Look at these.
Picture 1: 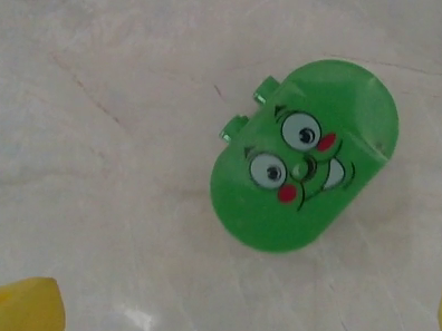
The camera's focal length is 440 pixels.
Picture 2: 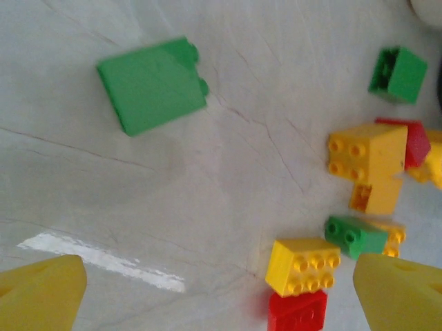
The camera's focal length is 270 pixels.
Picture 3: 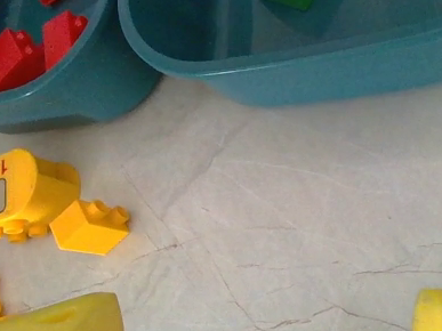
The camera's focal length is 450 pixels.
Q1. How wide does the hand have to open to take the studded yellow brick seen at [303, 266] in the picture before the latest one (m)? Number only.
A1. 0.036

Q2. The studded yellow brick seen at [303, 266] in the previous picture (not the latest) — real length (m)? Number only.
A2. 0.051

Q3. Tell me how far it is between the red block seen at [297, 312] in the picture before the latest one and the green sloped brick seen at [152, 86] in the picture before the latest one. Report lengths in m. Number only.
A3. 0.169

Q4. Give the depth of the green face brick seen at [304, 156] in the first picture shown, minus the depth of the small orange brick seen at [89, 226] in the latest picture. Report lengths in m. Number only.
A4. -0.081

